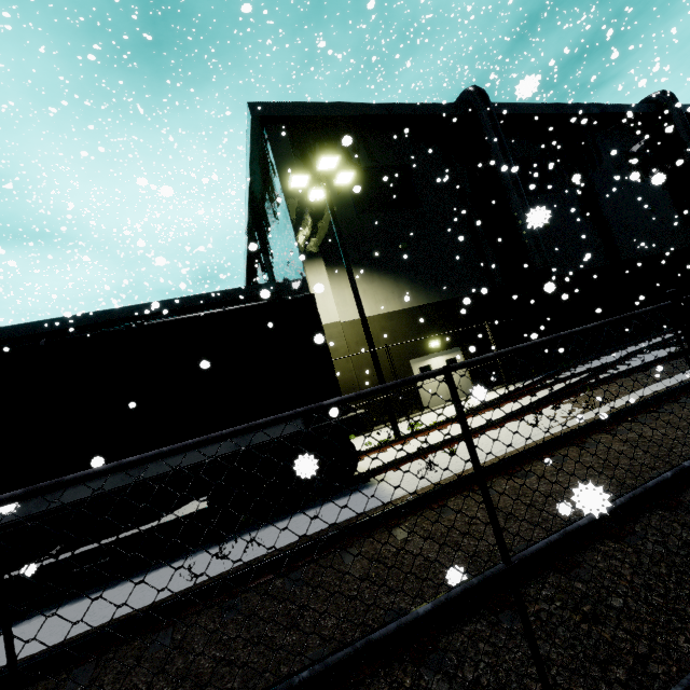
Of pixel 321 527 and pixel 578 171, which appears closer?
pixel 321 527

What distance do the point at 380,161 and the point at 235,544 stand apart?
61.0 ft

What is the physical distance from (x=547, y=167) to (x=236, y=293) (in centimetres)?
2197

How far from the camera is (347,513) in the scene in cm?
591

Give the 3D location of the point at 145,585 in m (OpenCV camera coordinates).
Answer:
(-2.99, 3.60, 5.16)

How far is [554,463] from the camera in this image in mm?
5398

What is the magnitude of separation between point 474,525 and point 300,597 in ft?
7.15

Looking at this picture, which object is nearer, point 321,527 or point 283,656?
point 283,656

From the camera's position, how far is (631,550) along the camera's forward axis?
2.98 metres

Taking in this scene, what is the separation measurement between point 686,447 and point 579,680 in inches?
163

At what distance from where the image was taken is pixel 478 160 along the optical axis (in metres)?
20.4

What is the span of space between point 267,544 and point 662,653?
486 cm

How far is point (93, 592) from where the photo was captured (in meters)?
5.30

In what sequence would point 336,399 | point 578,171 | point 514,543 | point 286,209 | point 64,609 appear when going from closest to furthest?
point 336,399 → point 514,543 → point 64,609 → point 286,209 → point 578,171

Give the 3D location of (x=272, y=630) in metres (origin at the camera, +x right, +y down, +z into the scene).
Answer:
(-0.70, 2.73, 3.31)

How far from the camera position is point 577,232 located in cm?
2166

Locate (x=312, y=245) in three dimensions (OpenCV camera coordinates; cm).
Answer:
(-150, -456, 1579)

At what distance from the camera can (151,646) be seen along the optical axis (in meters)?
3.56

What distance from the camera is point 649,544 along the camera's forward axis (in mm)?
2992

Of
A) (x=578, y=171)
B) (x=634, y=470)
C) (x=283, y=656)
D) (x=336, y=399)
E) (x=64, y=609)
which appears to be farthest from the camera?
(x=578, y=171)

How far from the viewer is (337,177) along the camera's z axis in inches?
512

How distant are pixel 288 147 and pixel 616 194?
73.1ft

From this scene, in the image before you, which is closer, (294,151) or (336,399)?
(336,399)
